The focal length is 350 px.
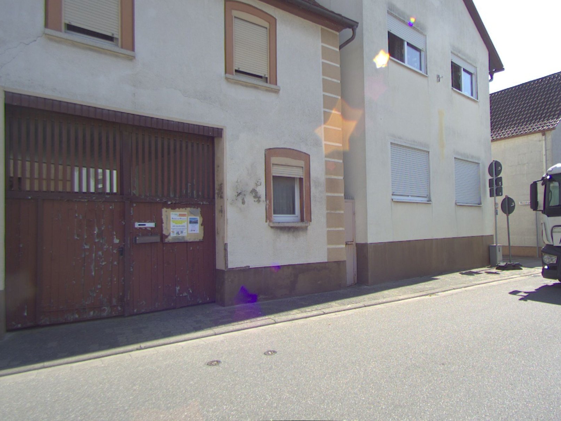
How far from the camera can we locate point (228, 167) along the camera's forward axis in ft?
21.9

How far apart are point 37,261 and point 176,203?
2225 millimetres

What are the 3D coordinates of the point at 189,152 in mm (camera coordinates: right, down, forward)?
(-1991, -1223, 7745)

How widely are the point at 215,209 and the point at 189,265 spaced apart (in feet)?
3.63

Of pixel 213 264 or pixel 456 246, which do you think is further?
pixel 456 246

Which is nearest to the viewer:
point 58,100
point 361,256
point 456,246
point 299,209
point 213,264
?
point 58,100

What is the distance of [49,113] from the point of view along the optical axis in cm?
557

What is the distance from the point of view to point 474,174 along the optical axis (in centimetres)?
1227

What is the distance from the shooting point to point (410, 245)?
956 cm

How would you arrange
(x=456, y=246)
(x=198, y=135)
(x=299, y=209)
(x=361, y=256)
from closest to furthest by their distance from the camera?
(x=198, y=135) → (x=299, y=209) → (x=361, y=256) → (x=456, y=246)

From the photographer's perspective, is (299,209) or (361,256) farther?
(361,256)

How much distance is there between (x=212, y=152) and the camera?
6.80m

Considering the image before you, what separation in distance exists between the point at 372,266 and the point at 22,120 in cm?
768

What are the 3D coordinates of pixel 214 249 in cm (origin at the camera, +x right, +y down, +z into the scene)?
(-127, 72, 675)

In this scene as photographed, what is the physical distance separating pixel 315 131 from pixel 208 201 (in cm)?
285

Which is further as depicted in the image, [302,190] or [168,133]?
[302,190]

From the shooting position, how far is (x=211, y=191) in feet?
22.3

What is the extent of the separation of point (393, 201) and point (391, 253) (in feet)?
4.37

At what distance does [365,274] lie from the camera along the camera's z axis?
27.7ft

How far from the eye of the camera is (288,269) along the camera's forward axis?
727 cm

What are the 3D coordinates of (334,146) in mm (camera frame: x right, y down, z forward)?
(1277, -1455, 8075)

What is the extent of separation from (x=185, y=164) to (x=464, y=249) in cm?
973

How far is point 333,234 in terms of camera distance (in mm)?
7948
